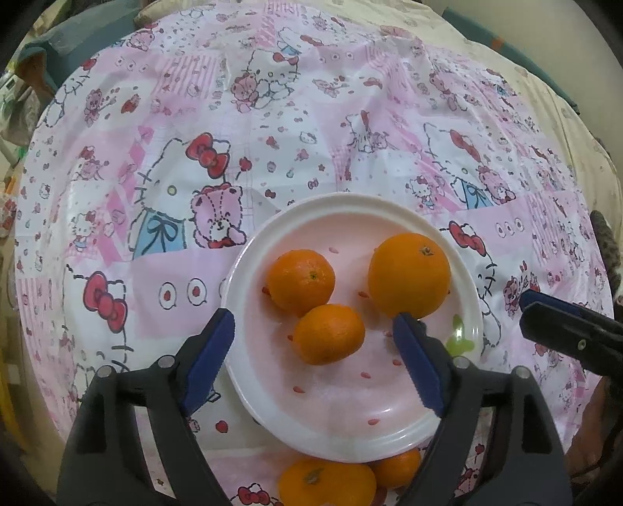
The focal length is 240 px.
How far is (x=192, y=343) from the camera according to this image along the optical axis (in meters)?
0.08

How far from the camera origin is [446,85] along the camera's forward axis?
281 millimetres

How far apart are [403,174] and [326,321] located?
0.17 metres

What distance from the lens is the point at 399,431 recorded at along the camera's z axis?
0.399ft

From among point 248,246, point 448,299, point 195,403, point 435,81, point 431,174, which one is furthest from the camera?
point 435,81

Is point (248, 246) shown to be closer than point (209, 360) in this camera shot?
No

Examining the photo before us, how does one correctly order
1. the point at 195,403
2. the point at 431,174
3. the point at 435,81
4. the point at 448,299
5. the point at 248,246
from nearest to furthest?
the point at 195,403
the point at 248,246
the point at 448,299
the point at 431,174
the point at 435,81

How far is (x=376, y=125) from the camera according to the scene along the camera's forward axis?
249 mm

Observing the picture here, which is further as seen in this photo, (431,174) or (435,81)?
(435,81)

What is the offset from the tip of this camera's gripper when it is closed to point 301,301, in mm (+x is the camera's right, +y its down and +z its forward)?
(-6, -3, 14)

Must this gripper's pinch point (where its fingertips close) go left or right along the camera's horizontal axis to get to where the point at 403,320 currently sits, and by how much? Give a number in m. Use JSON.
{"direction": "right", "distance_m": 0.042}

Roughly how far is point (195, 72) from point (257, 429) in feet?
1.33

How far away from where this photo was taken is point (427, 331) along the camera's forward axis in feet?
0.57

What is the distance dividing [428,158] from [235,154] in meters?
0.21

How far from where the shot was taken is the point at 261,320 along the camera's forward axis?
0.502ft

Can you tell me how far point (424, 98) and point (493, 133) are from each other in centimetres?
13.3

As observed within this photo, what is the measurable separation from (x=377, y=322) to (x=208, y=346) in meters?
0.13

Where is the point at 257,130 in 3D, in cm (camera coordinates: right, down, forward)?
(-5.4, -11.7, 21.1)

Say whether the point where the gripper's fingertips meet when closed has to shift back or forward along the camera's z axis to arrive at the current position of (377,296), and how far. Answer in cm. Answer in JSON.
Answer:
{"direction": "forward", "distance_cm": 2.7}

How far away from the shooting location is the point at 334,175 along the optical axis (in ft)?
0.66

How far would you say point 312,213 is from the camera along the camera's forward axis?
181 mm

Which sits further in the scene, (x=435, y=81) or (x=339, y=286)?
(x=435, y=81)

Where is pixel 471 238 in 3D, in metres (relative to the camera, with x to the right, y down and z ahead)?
(0.160, -0.012, 0.204)

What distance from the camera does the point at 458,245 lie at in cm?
19.7

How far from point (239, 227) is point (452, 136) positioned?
300 mm

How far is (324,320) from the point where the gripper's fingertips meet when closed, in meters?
0.009

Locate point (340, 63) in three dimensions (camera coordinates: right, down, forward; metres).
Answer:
(0.041, -0.279, 0.278)
